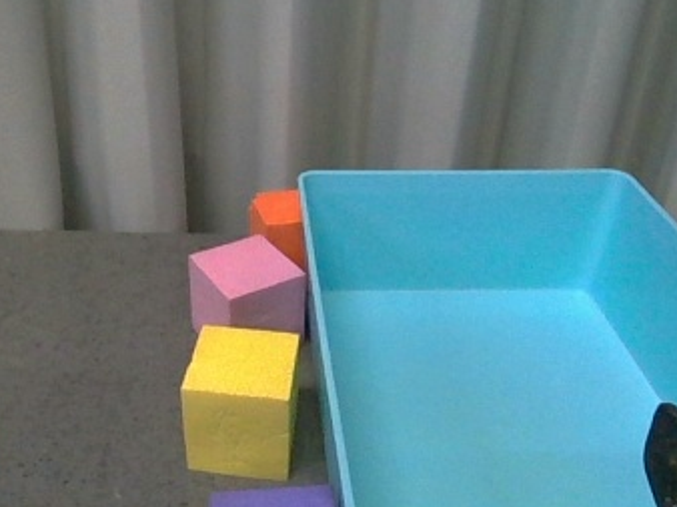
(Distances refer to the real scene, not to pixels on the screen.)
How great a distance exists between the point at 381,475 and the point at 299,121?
32.0cm

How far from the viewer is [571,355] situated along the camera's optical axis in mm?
581

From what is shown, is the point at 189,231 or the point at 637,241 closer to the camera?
the point at 637,241

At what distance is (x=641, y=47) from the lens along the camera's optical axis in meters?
0.686

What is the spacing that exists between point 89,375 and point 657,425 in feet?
1.566

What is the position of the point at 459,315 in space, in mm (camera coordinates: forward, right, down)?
(618, 89, 47)

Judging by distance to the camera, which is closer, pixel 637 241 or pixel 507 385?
pixel 507 385

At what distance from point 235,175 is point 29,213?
0.189 m

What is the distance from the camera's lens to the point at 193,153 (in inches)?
27.56

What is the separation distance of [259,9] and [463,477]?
0.389 meters

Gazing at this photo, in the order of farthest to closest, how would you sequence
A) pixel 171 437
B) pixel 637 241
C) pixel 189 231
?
pixel 189 231
pixel 637 241
pixel 171 437

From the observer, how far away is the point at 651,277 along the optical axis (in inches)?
22.18

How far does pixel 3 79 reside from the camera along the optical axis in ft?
2.034

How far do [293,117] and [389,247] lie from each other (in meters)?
0.139

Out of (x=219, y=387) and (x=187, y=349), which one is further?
(x=187, y=349)

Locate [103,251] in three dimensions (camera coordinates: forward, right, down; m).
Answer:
(0.670, -0.203, -0.002)

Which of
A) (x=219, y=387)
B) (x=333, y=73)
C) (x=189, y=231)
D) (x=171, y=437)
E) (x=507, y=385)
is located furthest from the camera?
(x=189, y=231)

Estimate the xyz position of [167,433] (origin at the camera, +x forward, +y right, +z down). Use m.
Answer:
(0.487, -0.106, 0.112)

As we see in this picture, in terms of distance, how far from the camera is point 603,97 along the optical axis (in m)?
0.685

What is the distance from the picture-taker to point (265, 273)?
53.4 centimetres

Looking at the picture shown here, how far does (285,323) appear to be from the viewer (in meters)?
0.546

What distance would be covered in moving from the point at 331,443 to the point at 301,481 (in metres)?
0.089

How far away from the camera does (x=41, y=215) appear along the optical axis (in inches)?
27.26
